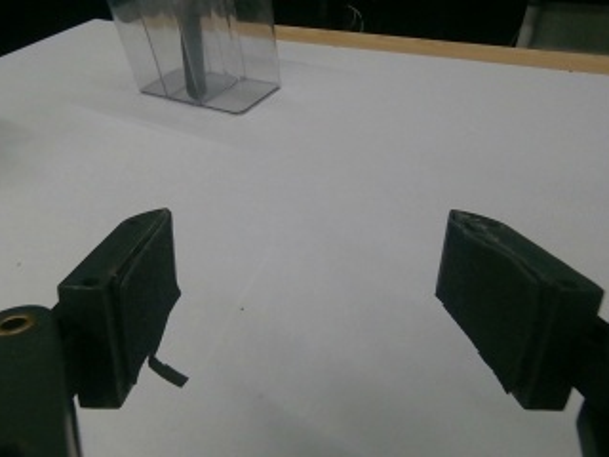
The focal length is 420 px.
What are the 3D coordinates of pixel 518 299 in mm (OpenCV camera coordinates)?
(39, 13, 78)

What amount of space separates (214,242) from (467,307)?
146 millimetres

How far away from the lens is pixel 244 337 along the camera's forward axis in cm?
17.1

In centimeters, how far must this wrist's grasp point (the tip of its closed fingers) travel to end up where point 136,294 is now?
5.0

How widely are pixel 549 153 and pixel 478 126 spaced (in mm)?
46

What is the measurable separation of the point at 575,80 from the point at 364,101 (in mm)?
150

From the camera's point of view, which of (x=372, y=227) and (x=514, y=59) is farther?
(x=514, y=59)

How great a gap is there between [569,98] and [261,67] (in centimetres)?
21.8

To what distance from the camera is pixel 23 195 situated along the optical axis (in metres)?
0.260

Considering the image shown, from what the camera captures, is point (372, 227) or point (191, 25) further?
point (191, 25)

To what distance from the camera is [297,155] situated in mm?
270

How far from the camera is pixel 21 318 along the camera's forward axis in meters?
0.065

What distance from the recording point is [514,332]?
3.16 inches

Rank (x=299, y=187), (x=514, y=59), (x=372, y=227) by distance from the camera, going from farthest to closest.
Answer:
(x=514, y=59), (x=299, y=187), (x=372, y=227)

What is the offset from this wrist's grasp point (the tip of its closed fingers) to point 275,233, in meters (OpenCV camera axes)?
(-0.017, -0.004, 0.104)

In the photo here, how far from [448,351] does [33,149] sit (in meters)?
0.321

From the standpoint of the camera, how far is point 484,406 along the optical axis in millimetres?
145

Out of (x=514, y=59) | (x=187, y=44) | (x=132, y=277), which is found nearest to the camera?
(x=132, y=277)

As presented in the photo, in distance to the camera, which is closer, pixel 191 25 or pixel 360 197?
pixel 360 197

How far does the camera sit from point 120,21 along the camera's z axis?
323 mm

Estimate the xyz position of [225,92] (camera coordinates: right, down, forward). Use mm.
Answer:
(-60, -102, 307)

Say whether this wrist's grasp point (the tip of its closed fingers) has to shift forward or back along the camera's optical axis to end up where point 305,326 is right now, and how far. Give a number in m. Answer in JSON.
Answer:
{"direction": "forward", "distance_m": 0.061}

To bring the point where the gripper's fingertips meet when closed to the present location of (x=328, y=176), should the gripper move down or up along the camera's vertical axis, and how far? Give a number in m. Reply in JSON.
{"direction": "up", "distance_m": 0.038}

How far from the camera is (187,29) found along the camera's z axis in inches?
11.28

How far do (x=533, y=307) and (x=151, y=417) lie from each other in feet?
0.437

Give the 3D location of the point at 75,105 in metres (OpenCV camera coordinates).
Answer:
(-0.209, -0.112, 0.361)

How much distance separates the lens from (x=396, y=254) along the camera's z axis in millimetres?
200
